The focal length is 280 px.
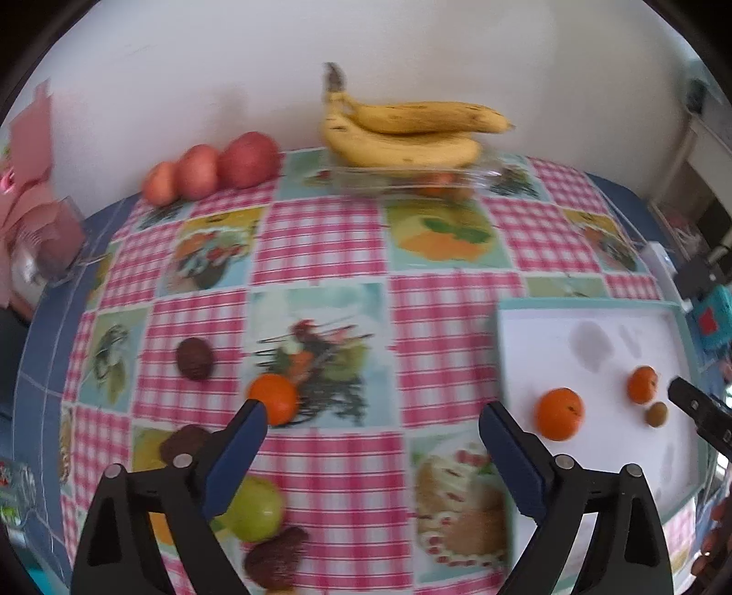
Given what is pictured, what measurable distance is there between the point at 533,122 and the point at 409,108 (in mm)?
245

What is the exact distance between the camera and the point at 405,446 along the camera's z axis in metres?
0.181

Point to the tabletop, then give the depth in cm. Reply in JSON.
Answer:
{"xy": [320, 247], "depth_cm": 25.5}

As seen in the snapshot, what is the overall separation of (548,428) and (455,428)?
6.9 cm

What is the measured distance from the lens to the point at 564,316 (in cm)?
21.3

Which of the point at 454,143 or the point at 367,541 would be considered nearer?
the point at 367,541

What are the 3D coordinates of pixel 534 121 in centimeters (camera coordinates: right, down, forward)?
(25.7, -31.5, 30.2)

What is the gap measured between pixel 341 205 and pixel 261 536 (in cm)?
31.2

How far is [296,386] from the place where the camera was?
0.203 m

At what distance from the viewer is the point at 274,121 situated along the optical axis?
31.6cm

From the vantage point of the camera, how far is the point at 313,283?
0.780 ft

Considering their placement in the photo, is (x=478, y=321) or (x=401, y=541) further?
(x=478, y=321)

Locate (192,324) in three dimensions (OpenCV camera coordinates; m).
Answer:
(-0.167, 0.002, 0.226)

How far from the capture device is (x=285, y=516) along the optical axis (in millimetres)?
158

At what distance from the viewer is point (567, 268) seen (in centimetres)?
23.9

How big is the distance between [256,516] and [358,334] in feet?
0.501

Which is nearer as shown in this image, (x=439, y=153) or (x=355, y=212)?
(x=439, y=153)

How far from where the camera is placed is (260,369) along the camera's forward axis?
20.9cm
